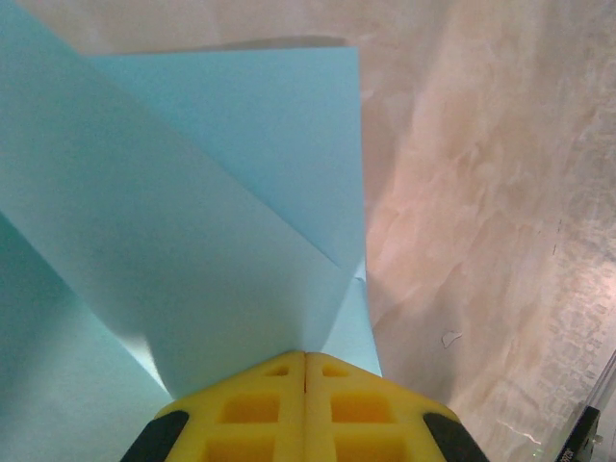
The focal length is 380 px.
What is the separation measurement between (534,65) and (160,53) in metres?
0.153

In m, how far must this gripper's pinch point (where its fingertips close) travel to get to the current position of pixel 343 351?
0.015

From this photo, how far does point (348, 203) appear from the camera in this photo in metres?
0.095

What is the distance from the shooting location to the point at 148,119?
0.060m

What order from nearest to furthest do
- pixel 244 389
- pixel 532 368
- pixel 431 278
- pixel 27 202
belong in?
pixel 27 202 < pixel 244 389 < pixel 431 278 < pixel 532 368

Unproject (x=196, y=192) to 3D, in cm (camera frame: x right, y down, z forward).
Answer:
(-1.9, -0.7, 6.8)

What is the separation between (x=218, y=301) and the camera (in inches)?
2.98

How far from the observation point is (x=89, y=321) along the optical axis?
61 mm

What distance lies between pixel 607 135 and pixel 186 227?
0.289m

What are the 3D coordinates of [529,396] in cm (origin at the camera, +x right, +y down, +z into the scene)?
(14.7, 10.4, 24.1)

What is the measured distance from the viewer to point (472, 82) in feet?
0.403

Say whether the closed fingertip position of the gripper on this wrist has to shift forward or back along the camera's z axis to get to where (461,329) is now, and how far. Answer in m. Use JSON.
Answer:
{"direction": "forward", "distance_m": 0.060}

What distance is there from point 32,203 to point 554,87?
202mm

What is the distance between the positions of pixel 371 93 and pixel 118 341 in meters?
0.077

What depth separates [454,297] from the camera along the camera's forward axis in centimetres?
14.4

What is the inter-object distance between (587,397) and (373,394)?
1.438 ft

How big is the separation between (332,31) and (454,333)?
121 millimetres

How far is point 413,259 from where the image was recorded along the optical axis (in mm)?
120

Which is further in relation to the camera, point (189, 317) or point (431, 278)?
point (431, 278)

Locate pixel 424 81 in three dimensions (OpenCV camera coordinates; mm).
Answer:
(35, -43, 106)

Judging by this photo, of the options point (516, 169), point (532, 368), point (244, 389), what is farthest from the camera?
point (532, 368)

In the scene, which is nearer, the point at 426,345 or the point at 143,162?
the point at 143,162

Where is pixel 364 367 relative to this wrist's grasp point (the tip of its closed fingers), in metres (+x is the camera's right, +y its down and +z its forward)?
(0.018, 0.005, 0.018)

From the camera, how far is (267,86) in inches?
2.88

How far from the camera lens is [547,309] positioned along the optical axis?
22.9cm

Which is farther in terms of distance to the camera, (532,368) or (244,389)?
(532,368)

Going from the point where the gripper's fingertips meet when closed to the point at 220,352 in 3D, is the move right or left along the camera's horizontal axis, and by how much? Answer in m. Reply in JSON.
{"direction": "left", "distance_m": 0.018}
